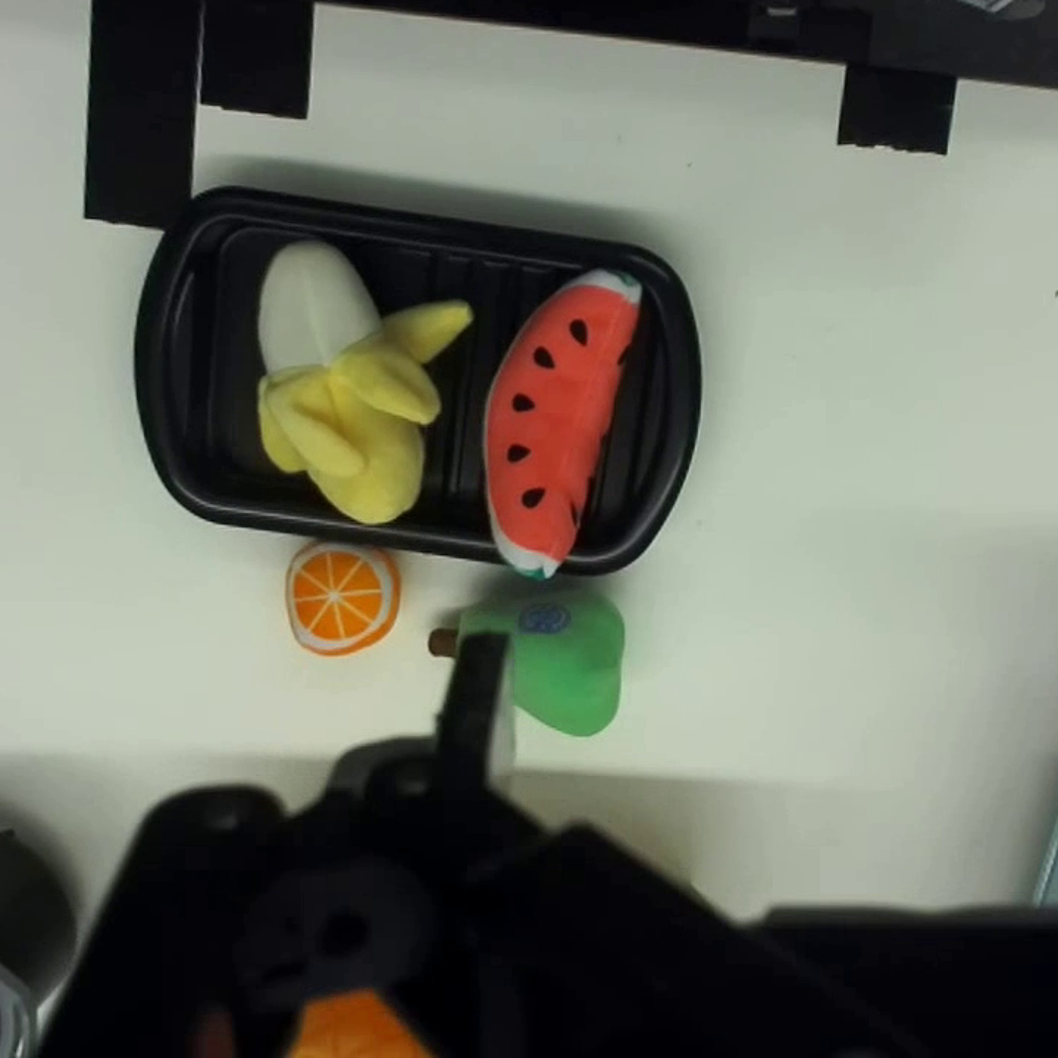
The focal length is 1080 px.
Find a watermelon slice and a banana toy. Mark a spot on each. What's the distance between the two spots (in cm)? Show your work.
Watermelon slice: at (560, 419), depth ~ 46.8 cm
Banana toy: at (341, 396), depth ~ 46.7 cm
Difference across the image ~ 9.5 cm
Depth difference = 46.8 - 46.7 = 0.1 cm
Distance = sqrt(difference across the image**2 + depth difference**2) = sqrt(9.5**2 + 0.1**2) = 9.5 cm
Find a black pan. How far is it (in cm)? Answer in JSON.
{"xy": [454, 456], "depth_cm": 52.2}
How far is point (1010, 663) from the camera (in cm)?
54.1
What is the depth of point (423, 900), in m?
0.108
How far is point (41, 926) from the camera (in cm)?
54.9
